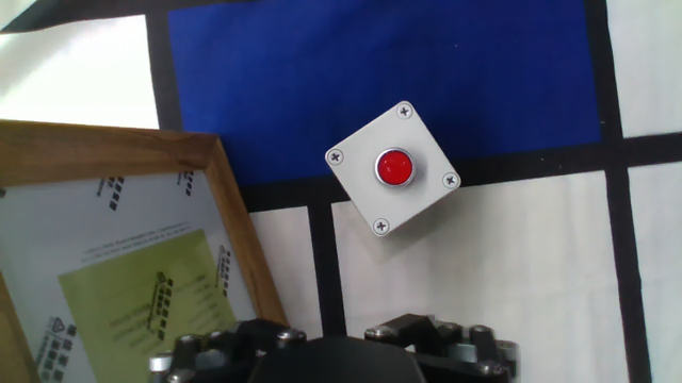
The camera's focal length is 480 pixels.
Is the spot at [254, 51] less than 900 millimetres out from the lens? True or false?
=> True.
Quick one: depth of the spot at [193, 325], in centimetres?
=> 31.4 centimetres.
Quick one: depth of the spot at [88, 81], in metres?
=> 0.422 metres.
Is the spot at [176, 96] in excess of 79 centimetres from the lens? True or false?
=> False.
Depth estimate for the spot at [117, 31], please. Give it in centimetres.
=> 42.2 centimetres.
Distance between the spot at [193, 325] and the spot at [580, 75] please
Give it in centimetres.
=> 38.2 centimetres.
